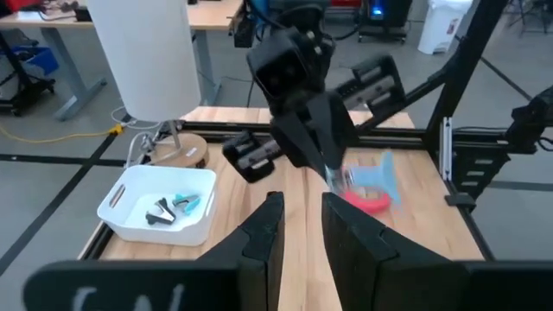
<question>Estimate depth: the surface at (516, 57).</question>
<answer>3.333 m.</answer>
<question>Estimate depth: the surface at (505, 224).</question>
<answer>1.569 m.</answer>
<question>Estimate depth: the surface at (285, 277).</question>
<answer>0.494 m.</answer>
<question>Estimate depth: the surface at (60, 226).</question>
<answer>1.559 m.</answer>
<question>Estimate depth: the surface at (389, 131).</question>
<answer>0.789 m.</answer>
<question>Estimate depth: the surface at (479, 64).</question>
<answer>3.179 m.</answer>
